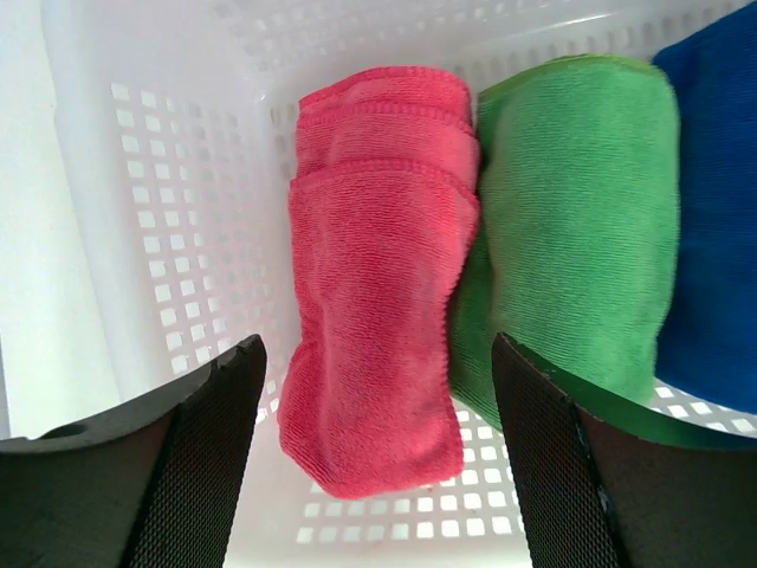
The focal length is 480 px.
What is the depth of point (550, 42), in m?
0.221
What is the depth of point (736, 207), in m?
0.187
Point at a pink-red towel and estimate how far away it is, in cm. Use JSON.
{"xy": [379, 284], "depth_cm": 19.9}
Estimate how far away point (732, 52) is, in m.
0.187
